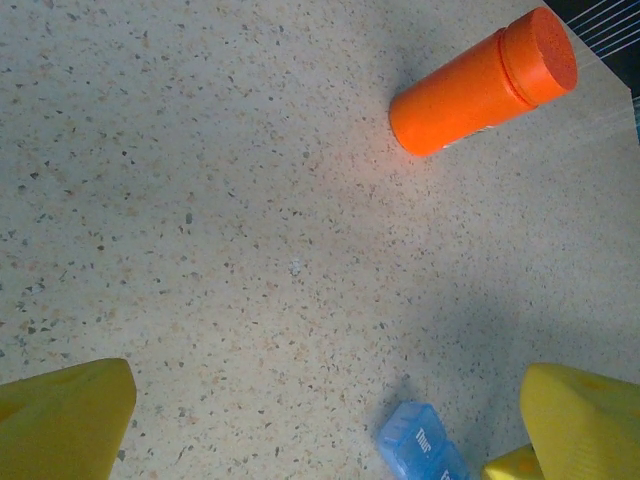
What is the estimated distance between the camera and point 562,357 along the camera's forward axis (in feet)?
1.22

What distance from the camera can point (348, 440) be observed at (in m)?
0.22

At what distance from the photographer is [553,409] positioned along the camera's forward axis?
0.08 meters

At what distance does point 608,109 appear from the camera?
58.6 cm

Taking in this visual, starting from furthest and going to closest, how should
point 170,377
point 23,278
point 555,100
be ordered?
point 555,100 → point 170,377 → point 23,278

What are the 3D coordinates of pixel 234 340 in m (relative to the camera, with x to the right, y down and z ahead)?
(-0.043, 0.050, 0.193)

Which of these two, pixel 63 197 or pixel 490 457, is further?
pixel 490 457

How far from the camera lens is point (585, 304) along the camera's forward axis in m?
0.42

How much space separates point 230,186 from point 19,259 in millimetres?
97

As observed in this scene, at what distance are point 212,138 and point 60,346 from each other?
4.70 inches

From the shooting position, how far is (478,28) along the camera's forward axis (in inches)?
15.67

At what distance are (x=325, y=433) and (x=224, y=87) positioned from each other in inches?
7.85

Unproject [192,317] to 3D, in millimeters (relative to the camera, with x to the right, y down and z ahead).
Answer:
(-60, 37, 184)

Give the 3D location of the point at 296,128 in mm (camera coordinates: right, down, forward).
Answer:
(-14, -68, 240)

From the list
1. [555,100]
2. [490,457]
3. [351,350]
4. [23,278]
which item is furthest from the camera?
[555,100]

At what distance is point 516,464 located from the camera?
24.3 centimetres

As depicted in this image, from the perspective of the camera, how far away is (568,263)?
41.7 centimetres

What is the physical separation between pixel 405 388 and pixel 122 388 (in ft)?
0.66

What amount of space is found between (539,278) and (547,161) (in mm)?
144

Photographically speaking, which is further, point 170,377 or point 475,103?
point 475,103

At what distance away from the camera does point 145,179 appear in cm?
18.4

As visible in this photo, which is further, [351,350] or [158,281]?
[351,350]

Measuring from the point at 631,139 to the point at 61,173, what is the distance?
0.78 metres
